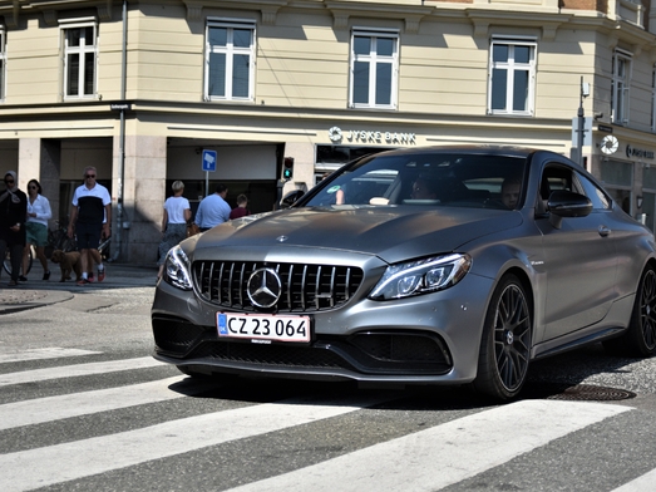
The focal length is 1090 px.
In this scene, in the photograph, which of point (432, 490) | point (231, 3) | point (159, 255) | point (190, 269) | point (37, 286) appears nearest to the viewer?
point (432, 490)

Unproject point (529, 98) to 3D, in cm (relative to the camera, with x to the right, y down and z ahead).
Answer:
(552, -403, 2972)

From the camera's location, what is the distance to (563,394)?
6.16 m

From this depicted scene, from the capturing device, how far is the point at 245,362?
5.62 meters

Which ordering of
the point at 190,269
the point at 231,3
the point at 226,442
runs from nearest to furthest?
the point at 226,442
the point at 190,269
the point at 231,3

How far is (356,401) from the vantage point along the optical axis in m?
5.82

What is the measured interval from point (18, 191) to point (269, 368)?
12197mm

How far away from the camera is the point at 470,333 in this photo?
5.50 m

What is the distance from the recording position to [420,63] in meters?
29.2

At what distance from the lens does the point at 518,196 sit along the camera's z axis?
6.65 metres

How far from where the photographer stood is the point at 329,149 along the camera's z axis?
96.0 feet

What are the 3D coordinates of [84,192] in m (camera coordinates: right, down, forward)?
(-3.88, -0.85, 17.35)

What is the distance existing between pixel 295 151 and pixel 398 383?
937 inches

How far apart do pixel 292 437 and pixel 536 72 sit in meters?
26.1

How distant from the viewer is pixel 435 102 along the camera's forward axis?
2932 centimetres

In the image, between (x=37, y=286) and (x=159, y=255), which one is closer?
(x=37, y=286)

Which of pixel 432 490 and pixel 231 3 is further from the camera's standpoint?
pixel 231 3

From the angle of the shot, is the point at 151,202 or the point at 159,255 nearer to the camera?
the point at 159,255

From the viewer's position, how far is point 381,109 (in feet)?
95.4

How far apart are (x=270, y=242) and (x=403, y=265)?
2.40 ft

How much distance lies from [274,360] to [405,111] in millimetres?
24023

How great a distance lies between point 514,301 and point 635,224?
9.17 ft

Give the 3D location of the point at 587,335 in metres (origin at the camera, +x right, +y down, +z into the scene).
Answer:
(1.72, 0.59, 7.20)
